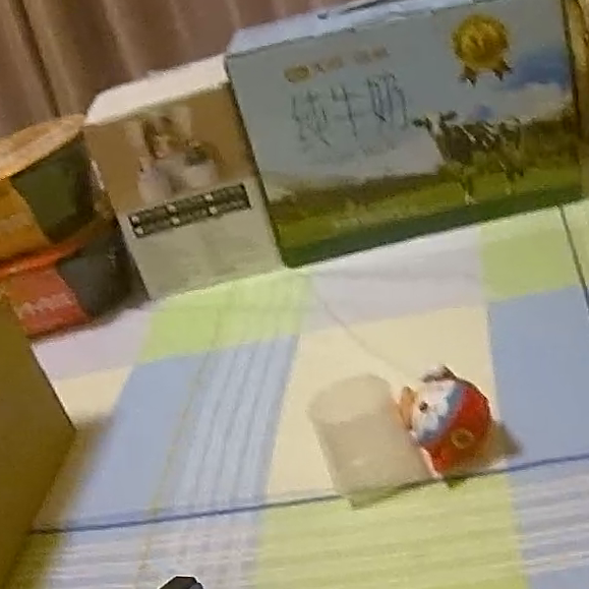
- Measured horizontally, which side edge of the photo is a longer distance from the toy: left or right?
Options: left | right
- left
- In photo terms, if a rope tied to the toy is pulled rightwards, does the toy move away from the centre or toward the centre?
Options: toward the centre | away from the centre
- away from the centre
